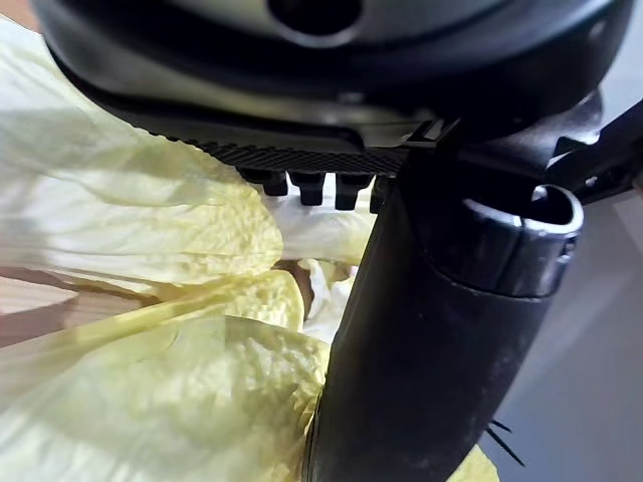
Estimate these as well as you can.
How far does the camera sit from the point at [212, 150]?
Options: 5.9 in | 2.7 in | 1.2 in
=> 2.7 in
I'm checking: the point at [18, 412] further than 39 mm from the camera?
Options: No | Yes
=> Yes
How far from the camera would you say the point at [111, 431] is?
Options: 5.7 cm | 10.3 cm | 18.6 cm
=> 10.3 cm
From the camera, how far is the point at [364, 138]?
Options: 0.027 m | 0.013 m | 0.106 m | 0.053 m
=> 0.053 m
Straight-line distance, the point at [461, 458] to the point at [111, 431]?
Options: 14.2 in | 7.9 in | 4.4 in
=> 4.4 in
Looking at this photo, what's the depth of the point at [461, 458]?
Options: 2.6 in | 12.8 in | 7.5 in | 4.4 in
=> 2.6 in
